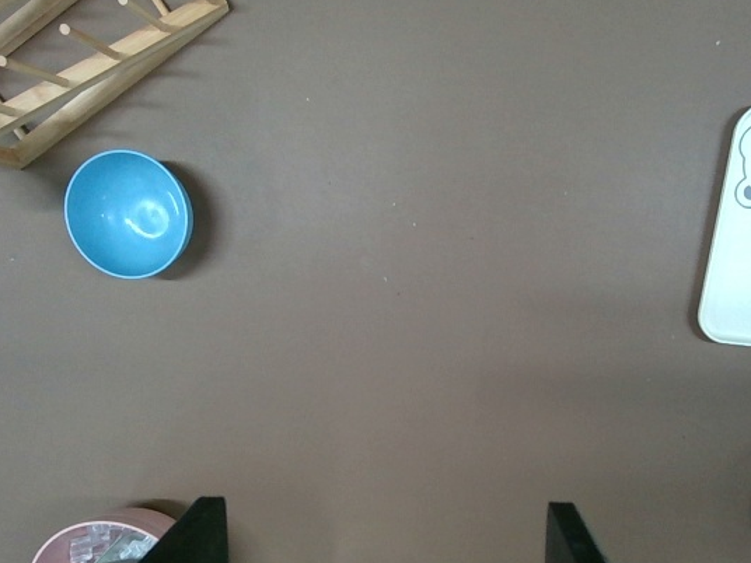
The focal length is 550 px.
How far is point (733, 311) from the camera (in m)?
0.63
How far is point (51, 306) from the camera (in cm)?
64.8
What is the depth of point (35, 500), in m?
0.69
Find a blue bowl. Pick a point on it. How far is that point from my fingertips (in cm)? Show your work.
Where the fingertips would meet: pixel (387, 532), depth ≈ 16.4 cm
Blue bowl: pixel (129, 214), depth ≈ 61.0 cm
Ahead = object depth - fingertip depth = 61.0 - 16.4 = 44.6 cm
Right of the fingertips ≈ -32.0 cm
Down from the fingertips ≈ -18.9 cm
Straight-line distance = √(ahead² + right² + down²) = √(44.6² + (-32.0)² + (-18.9)²) = 58.1 cm
